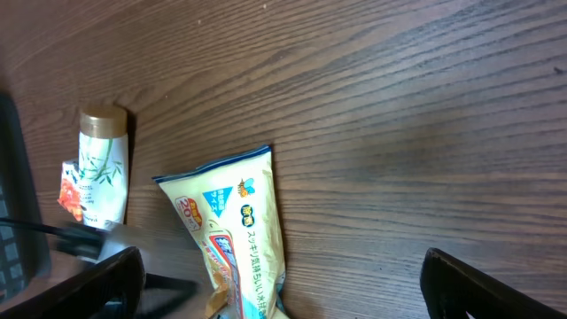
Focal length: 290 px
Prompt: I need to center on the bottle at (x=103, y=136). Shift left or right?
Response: To bring the tool in line with the bottle, nudge it left.

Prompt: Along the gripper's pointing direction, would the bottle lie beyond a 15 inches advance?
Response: No.

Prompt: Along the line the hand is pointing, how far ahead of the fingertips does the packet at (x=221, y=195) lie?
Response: In the gripper's forward direction, the gap from the tips to the packet at (x=221, y=195) measures 7 inches.

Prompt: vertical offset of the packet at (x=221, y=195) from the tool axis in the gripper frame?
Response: The TCP, moving up or down in the gripper frame to center on the packet at (x=221, y=195), needs to go 3 inches down.

